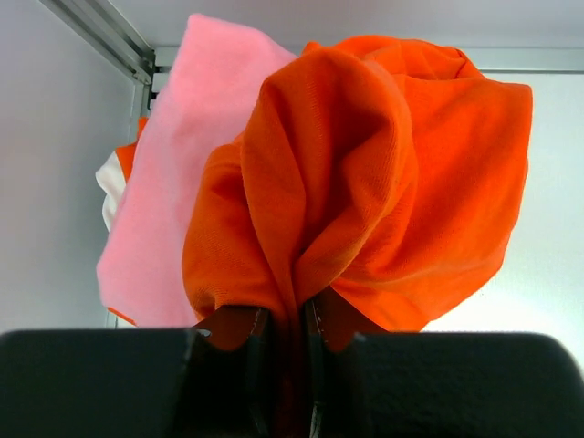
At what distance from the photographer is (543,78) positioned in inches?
12.56

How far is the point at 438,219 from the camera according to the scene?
0.482 feet

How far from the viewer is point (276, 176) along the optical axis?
0.100m

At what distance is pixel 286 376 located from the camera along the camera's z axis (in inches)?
3.81

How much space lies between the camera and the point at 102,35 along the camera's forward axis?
13.14 inches

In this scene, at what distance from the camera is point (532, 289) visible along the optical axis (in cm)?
30.1

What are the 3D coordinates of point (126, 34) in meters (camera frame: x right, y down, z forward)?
(-0.169, -0.192, 0.357)

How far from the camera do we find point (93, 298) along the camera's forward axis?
0.376m

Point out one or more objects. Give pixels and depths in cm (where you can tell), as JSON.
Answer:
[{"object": "light pink t-shirt", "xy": [173, 182]}, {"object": "orange cloth", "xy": [383, 173], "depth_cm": 9.8}]

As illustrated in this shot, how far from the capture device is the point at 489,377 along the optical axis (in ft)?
0.103

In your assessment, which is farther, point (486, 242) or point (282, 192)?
point (486, 242)

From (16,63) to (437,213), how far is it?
1.047 ft

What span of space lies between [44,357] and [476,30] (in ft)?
1.269

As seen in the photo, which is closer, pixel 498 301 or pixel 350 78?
pixel 350 78

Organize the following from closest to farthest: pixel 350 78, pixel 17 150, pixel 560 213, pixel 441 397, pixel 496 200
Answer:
pixel 441 397, pixel 350 78, pixel 496 200, pixel 17 150, pixel 560 213

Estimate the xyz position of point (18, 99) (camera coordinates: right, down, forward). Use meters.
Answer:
(-0.212, -0.096, 0.273)

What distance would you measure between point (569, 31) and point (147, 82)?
41.7 cm

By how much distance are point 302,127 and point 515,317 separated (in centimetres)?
29.2
